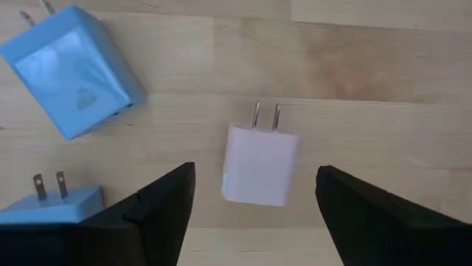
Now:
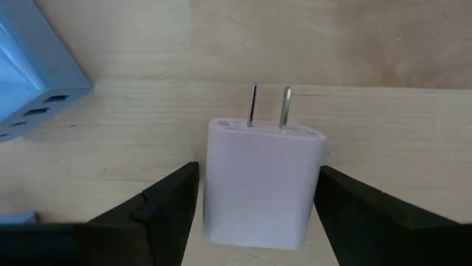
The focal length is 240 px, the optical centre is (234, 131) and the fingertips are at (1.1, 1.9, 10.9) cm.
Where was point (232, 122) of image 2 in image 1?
[243, 125]
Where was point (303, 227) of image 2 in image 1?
[287, 192]
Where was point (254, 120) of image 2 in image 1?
[256, 125]
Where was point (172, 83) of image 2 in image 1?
[200, 95]
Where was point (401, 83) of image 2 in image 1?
[348, 97]
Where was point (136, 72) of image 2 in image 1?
[176, 88]
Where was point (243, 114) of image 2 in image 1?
[249, 119]
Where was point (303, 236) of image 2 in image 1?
[287, 197]
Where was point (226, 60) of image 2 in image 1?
[235, 80]
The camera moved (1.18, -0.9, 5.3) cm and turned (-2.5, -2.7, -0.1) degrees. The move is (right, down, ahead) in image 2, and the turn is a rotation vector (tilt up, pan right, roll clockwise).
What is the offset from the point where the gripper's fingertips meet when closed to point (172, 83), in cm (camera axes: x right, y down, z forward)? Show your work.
Same point in image 1: (200, 95)
Lens distortion: small
With the camera's turn undone = (200, 95) rotated by (2.5, 2.7, 0.1) degrees = (211, 84)
Shift in x = 211 - 172 = 39 px
Pixels from centre = 211 - 234 = -23 px
Depth = (focal length × move right - pixels from centre × move ahead) / shift = (240 × 1.18 - (-23) × 5.3) / 39 = (283.2 - (-121.9)) / 39 = 405.1 / 39 = 10.4 cm
Right of the camera = (x - centre x) × depth / focal length = (172 - 234) × 10.4 / 240 = -2.7 cm
Down from the camera = (y - centre y) × depth / focal length = (83 - 131) × 10.4 / 240 = -2.1 cm
Offset = (right, down, depth) - fingertips = (-2.7, -2.1, 10.4) - (1.1, 1.9, 10.9) = (-3.8, -4.0, -0.5) cm
Between the fingers? no
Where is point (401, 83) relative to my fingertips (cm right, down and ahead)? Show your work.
Same point in image 1: (348, 97)
Lens distortion: small
With the camera's turn undone = (348, 97) rotated by (2.5, 2.7, 0.1) degrees = (363, 86)
Shift in x = 363 - 401 = -38 px
Pixels from centre = 363 - 234 = 129 px
Depth = (focal length × move right - pixels from centre × move ahead) / shift = (240 × 1.18 - 129 × 5.3) / (-38) = (283.2 - 683.7) / (-38) = -400.5 / (-38) = 10.5 cm
Right of the camera = (x - centre x) × depth / focal length = (401 - 234) × 10.5 / 240 = 7.3 cm
Down from the camera = (y - centre y) × depth / focal length = (83 - 131) × 10.5 / 240 = -2.1 cm
Offset = (right, down, depth) - fingertips = (7.3, -2.1, 10.5) - (1.1, 1.9, 10.9) = (6.2, -4.0, -0.4) cm
Between the fingers? no
